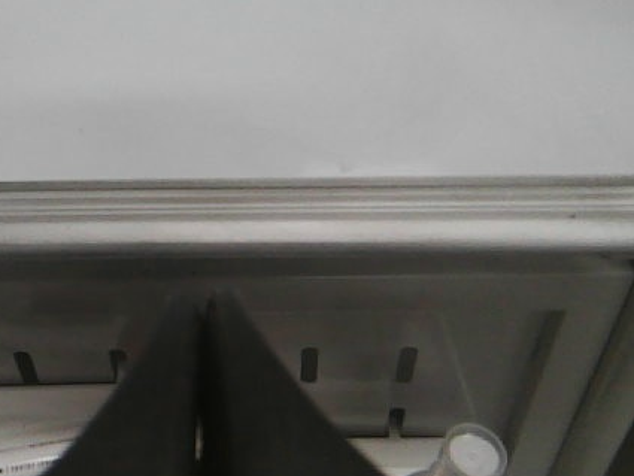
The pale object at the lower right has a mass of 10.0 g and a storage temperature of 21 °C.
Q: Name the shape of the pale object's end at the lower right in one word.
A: Round
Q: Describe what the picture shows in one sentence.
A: A pale shelf with a ridged front edge sits above a dim grey panel with dark slots, with a blurred dark gripper part in front and a pale, rounded object at the lower right.
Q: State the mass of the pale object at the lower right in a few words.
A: 10.0 g
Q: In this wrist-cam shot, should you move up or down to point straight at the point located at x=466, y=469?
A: down
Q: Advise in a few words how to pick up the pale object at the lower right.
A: Grip its sides gently, avoiding the shelf.
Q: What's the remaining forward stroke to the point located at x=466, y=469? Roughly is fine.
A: 82mm
